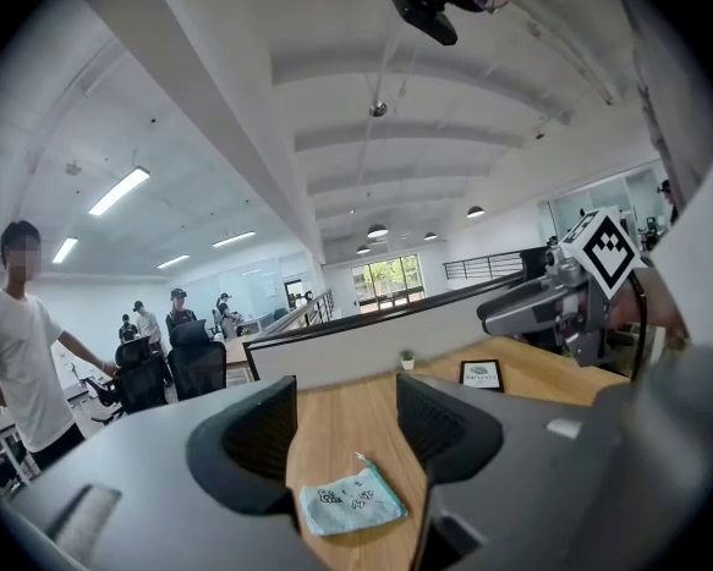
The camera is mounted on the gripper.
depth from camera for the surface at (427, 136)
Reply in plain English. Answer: Approximately 3.01 m.
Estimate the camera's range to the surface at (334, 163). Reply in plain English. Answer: 3.59 m.
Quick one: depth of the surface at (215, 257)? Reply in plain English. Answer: Close to 4.86 m.
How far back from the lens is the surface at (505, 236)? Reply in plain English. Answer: The camera is 4.97 m from the surface at (505, 236).
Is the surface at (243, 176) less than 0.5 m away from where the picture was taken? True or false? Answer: false
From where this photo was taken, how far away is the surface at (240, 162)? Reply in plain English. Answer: Depth: 1.00 m.
